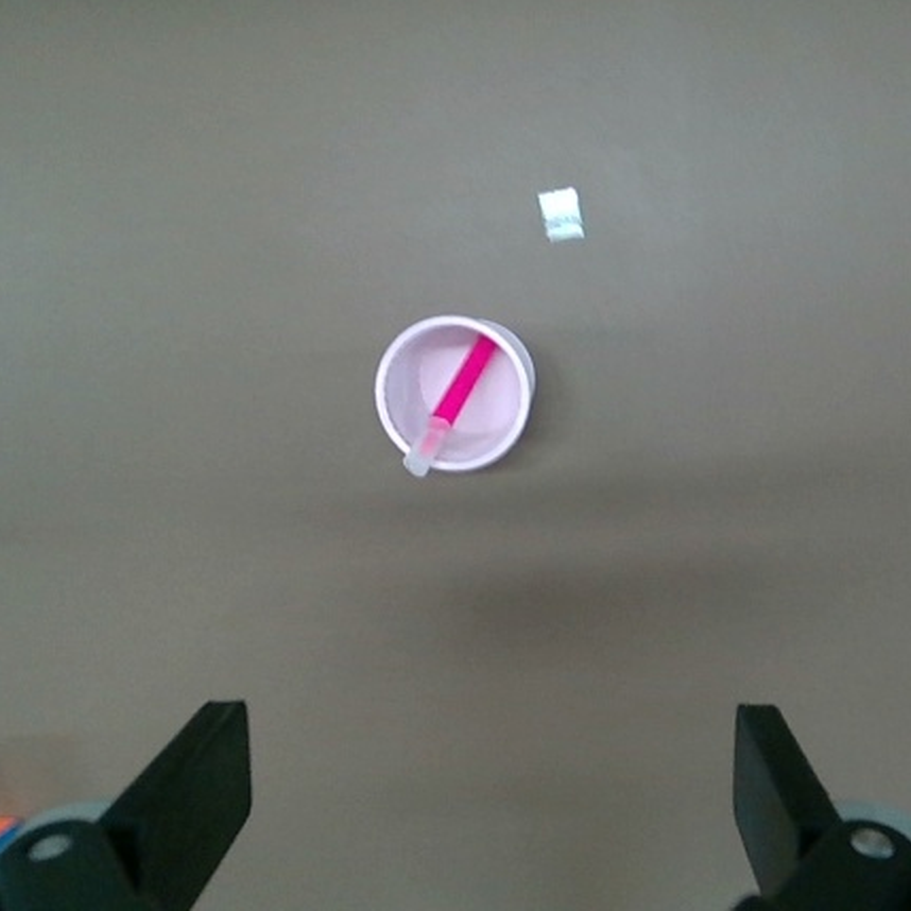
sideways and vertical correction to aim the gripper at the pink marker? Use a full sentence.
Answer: To aim the arm at the pink marker, jog it 6.3 centimeters to the left and 1.0 centimeters up.
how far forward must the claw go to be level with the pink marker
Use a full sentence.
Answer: Along the tool axis, the pink marker sits beyond the tool tip by 32.9 centimeters.
